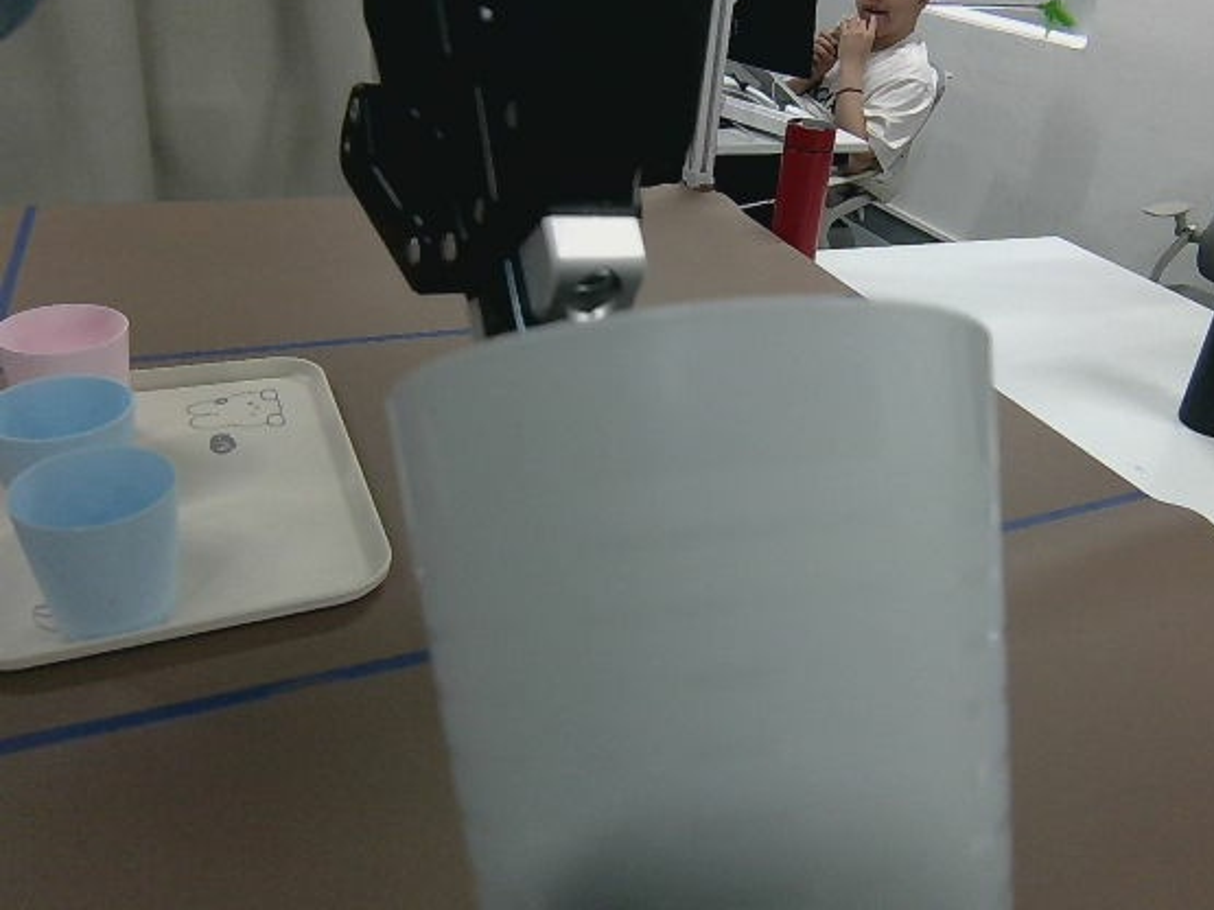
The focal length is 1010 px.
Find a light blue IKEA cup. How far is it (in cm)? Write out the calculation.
Pixel: (90, 554)
Edges: (91, 450), (97, 635)
Size in pixels = √((97 − 91)² + (635 − 450)²) = 185 px
Physical size ≈ 10.0 cm
Depth = focal length × physical size ÷ size in pixels = 1010 × 10.0 ÷ 185 = 54.6 cm
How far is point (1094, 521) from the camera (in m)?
0.744
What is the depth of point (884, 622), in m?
0.150
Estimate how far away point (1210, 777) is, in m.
0.532
